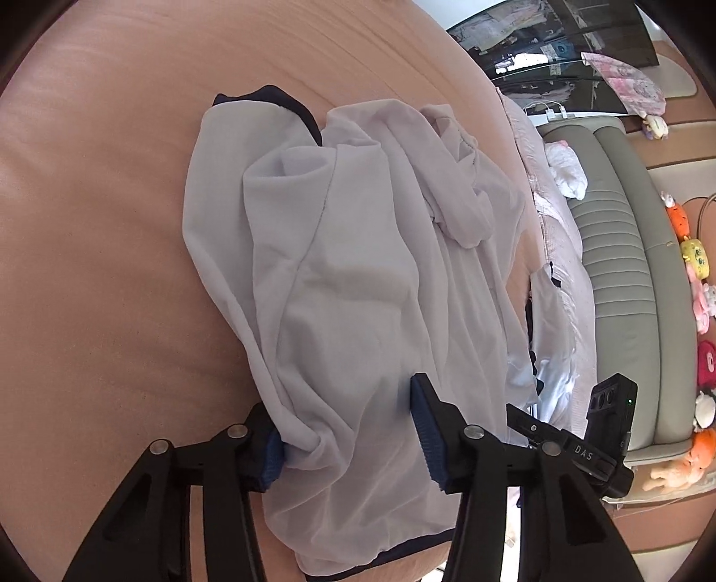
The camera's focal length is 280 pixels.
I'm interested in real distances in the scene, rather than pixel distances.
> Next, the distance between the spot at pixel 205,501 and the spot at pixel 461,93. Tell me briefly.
roughly 572 millimeters
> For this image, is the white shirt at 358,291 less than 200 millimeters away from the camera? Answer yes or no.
yes
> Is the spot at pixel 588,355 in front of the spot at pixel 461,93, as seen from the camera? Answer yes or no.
no
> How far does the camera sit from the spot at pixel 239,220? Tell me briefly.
Looks like 97 millimeters.
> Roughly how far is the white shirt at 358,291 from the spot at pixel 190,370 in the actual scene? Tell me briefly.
Best guess: 69 millimeters.
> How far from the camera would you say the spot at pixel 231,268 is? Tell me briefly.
95 millimeters from the camera.
